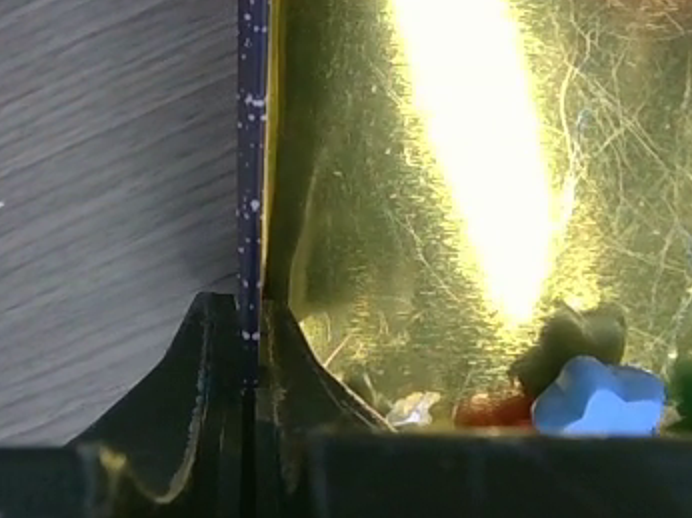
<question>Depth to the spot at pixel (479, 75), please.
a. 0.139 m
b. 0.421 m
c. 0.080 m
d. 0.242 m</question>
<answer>a</answer>
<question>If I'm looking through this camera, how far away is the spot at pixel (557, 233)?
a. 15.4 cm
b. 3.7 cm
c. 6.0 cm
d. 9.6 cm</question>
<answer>a</answer>
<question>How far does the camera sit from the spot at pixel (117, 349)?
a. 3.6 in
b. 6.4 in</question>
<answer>b</answer>
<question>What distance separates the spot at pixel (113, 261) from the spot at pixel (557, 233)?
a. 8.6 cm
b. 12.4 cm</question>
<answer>a</answer>
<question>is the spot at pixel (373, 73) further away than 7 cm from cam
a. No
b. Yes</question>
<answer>b</answer>
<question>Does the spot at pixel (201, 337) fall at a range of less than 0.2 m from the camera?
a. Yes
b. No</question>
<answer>a</answer>
